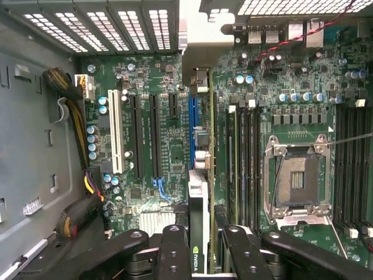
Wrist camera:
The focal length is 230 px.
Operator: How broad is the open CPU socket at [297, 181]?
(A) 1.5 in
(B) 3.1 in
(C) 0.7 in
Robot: B
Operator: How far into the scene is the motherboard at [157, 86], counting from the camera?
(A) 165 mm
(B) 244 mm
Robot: B
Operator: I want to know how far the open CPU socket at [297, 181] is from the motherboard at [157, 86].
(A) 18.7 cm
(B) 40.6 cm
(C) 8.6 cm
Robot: A
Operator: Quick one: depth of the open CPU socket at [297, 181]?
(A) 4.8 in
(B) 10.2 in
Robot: B
